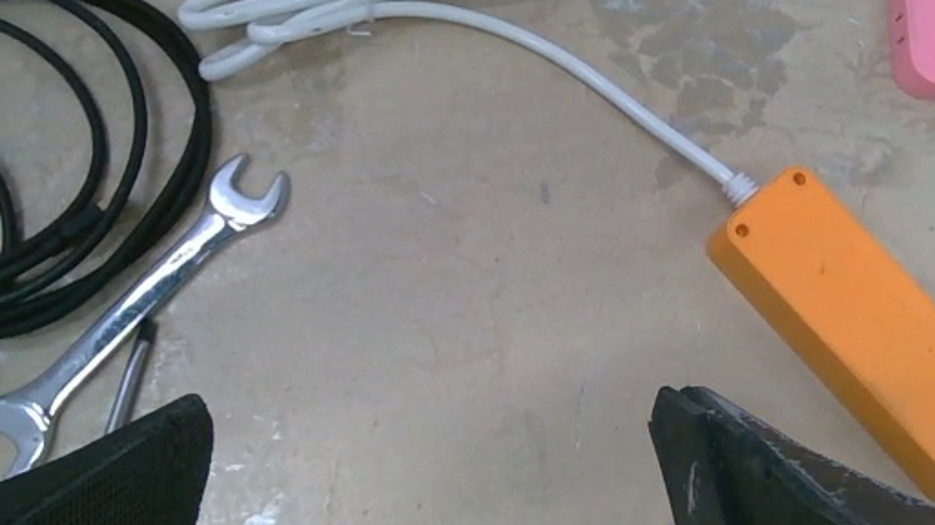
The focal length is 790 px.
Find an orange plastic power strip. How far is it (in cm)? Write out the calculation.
Pixel: (919, 387)
Endpoints: (833, 392), (930, 301)
Apparent size = √((930 - 833)² + (392 - 301)²) = 133 px
Physical size ≈ 5.5 cm
Distance = focal length · physical size / apparent size = 790 · 5.5 / 133 = 32.7 cm
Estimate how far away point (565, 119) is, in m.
0.37
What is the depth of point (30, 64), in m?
0.35
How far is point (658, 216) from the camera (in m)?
0.36
